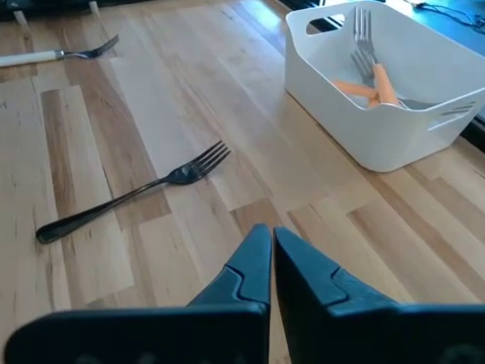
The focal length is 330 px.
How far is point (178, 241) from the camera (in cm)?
26.2
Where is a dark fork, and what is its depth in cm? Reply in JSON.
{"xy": [195, 170], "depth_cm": 31.0}
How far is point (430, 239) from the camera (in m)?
0.273
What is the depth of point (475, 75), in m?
0.317
